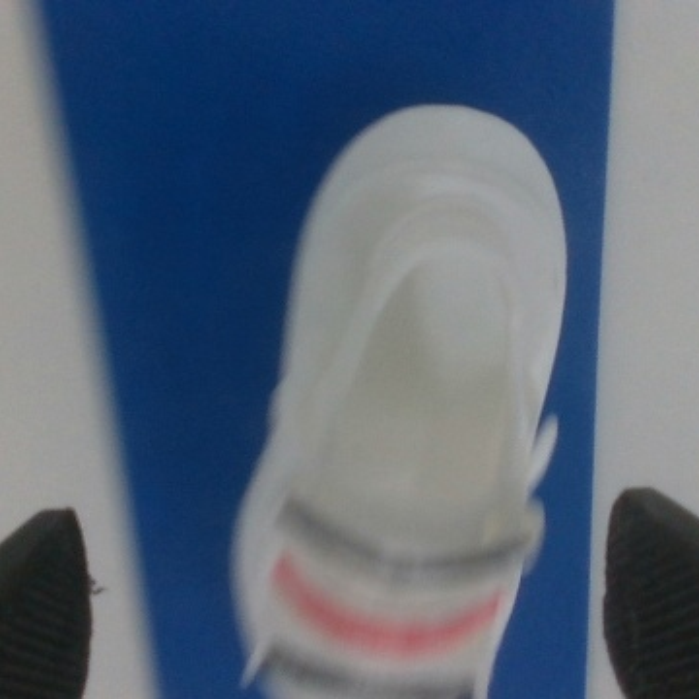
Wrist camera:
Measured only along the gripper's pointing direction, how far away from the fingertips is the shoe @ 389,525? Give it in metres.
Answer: ~0.059 m.
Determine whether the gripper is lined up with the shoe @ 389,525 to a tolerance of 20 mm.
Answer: No.
